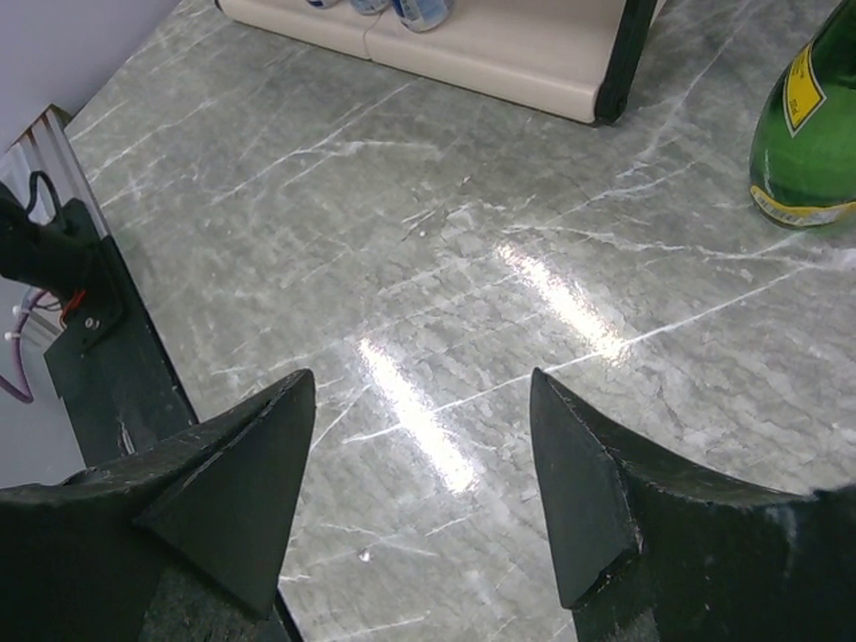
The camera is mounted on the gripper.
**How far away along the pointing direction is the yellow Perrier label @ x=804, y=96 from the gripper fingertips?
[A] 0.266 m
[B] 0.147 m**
B

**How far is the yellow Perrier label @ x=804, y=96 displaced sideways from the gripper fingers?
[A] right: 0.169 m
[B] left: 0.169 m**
A

